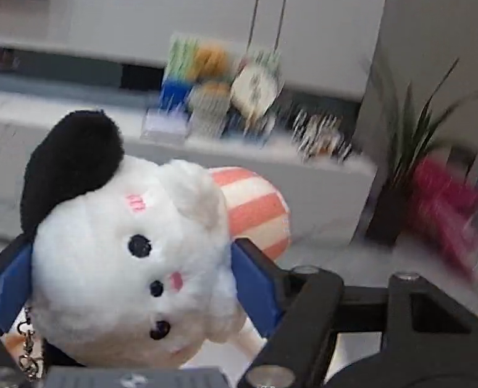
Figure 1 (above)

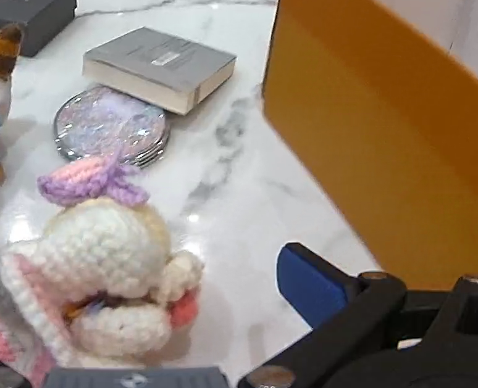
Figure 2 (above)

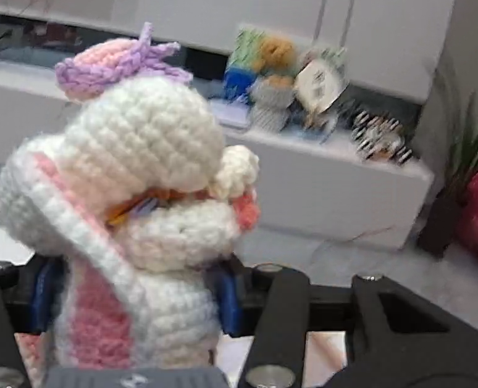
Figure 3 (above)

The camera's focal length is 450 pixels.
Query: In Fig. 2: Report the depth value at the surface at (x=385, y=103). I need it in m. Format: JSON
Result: {"value_m": 0.20}
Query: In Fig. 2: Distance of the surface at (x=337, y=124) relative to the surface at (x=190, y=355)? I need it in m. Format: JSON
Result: {"value_m": 0.13}
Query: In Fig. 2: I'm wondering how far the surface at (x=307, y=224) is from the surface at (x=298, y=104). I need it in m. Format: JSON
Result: {"value_m": 0.07}
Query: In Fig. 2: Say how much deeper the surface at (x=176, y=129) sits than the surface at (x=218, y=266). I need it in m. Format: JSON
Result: {"value_m": 0.06}
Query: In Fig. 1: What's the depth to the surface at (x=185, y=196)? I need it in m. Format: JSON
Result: {"value_m": 0.13}
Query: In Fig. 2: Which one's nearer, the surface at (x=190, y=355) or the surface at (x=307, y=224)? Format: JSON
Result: {"value": "surface at (x=190, y=355)"}
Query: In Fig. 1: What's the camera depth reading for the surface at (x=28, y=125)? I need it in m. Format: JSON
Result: {"value_m": 1.33}
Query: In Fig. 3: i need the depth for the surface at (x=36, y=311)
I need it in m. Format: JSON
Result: {"value_m": 0.09}
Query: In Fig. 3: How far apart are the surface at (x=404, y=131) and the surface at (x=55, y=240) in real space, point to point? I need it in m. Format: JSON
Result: {"value_m": 1.77}
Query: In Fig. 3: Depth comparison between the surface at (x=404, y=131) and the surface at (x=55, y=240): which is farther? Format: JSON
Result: {"value": "surface at (x=404, y=131)"}
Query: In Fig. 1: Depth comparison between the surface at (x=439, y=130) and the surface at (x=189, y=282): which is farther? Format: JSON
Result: {"value": "surface at (x=439, y=130)"}
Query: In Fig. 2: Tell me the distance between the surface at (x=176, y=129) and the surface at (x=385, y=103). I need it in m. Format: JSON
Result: {"value_m": 0.14}
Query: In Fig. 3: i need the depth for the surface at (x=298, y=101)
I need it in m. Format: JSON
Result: {"value_m": 1.54}
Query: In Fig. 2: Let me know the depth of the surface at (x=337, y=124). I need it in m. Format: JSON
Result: {"value_m": 0.24}
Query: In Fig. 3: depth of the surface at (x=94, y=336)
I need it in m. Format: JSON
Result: {"value_m": 0.09}
